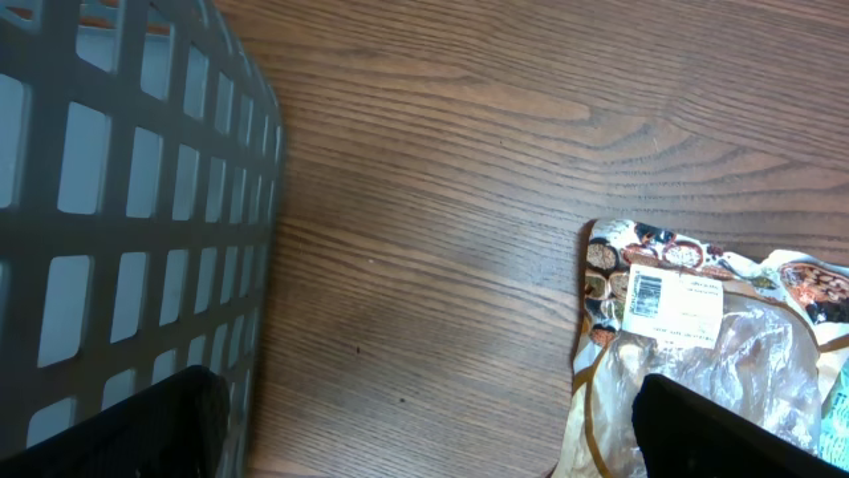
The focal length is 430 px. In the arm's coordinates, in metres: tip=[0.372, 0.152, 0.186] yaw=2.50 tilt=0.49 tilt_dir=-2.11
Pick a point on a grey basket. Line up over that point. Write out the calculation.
Grey basket: pixel (93, 237)
Spot straight below the gripper: (439, 299)
Error right in the image ≈ -0.091 m
Error up in the image ≈ 0.035 m
Image right, in the arm's axes = (cos(yaw), sin(yaw)) = (cos(2.50), sin(2.50)) = (-0.801, 0.598)
Image up, in the arm's axes = (-sin(yaw), cos(yaw)) = (-0.598, -0.801)
Move = error right × image right + error up × image up = -0.091 × (-0.801, 0.598) + 0.035 × (-0.598, -0.801) = (0.052, -0.082) m
Target = tip + move = (0.372, 0.152) + (0.052, -0.082) = (0.424, 0.070) m
Distance to move = √(0.052² + (-0.082)²) = 0.097 m
Lined up already (within 0.02 m)? 0.097 ≥ 0.02, so no
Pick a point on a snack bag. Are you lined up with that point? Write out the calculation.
Snack bag: pixel (720, 320)
Spot straight below the gripper: (439, 299)
Error right in the image ≈ 0.160 m
Error up in the image ≈ -0.005 m
Image right, in the arm's axes = (cos(yaw), sin(yaw)) = (cos(2.50), sin(2.50)) = (-0.801, 0.598)
Image up, in the arm's axes = (-sin(yaw), cos(yaw)) = (-0.598, -0.801)
Move = error right × image right + error up × image up = 0.160 × (-0.801, 0.598) + (-0.005) × (-0.598, -0.801) = (-0.125, 0.100) m
Target = tip + move = (0.372, 0.152) + (-0.125, 0.100) = (0.247, 0.252) m
Distance to move = √((-0.125)² + 0.100²) = 0.160 m
Lined up (within 0.02 m)? 0.160 ≥ 0.02, so no
